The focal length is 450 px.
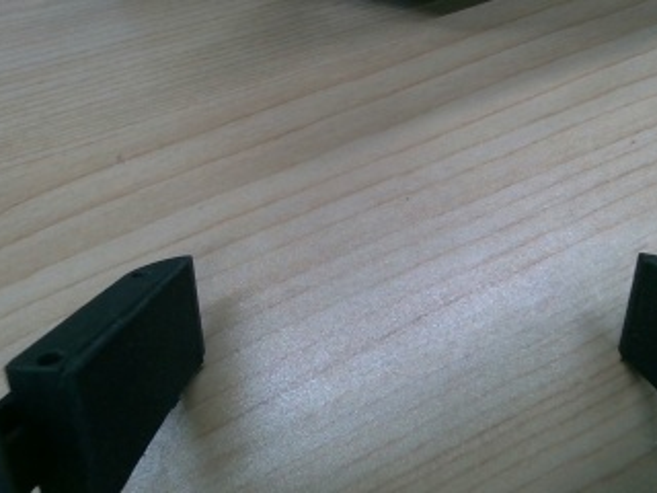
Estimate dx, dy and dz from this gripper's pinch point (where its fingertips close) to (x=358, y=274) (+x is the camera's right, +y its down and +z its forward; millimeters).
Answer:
(-10, 0, 10)

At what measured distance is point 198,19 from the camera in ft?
0.574

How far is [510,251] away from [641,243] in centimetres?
3.8

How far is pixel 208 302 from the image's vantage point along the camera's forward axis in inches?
4.87

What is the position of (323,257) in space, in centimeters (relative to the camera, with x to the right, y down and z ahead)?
(-0.1, 0.3, 12.5)

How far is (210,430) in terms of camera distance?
107 mm

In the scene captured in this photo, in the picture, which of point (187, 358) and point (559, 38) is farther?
point (559, 38)

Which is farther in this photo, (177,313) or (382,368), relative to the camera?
(382,368)

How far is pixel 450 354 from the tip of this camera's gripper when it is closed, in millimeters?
23

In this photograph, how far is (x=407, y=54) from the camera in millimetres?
159

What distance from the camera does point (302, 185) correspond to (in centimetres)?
13.6

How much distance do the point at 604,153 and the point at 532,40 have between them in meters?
0.055

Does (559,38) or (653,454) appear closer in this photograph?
(653,454)

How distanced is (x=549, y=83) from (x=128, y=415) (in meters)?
0.159

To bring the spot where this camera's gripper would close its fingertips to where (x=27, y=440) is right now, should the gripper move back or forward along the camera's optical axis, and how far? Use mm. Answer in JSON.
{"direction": "back", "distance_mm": 53}

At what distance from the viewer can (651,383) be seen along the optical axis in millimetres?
93

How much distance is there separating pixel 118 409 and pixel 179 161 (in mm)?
92

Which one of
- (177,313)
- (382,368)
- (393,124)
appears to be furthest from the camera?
(393,124)

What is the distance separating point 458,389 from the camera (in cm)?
10.6

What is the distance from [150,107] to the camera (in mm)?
154

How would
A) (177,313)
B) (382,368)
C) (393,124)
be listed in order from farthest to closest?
(393,124) → (382,368) → (177,313)

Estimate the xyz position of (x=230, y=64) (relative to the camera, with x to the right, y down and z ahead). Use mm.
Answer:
(-35, -65, 162)

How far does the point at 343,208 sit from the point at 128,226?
63 mm

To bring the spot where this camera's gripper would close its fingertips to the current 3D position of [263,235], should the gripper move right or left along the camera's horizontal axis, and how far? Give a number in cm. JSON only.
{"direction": "left", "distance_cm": 3.6}

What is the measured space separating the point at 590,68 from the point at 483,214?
0.255 feet

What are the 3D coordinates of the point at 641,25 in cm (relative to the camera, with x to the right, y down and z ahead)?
(12.0, -8.5, 16.1)

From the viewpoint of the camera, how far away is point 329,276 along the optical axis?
0.402 feet
